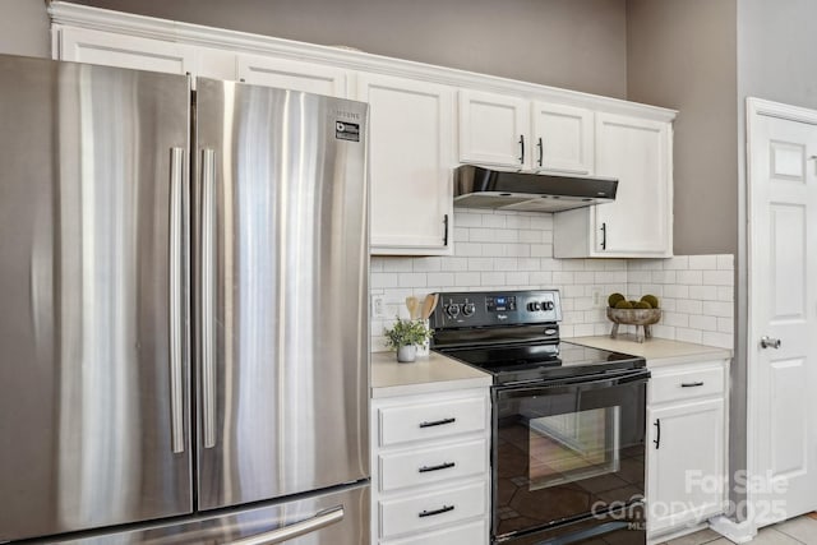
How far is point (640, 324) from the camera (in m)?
2.570
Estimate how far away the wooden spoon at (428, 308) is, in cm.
229.5
